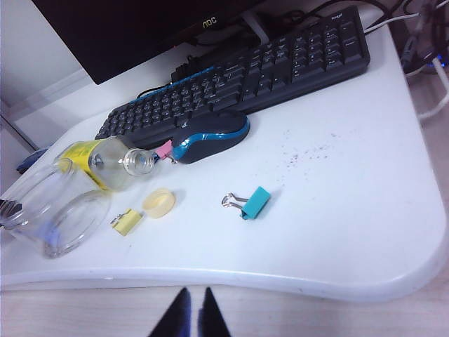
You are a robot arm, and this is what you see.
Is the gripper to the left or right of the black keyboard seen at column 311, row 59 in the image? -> Left.
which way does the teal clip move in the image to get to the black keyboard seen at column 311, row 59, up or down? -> Up.
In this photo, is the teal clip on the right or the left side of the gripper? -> Right.
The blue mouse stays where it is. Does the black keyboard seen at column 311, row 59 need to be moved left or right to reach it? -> Left.
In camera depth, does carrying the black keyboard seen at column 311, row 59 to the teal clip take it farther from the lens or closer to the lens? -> Closer.
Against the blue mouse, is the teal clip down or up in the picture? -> Down.
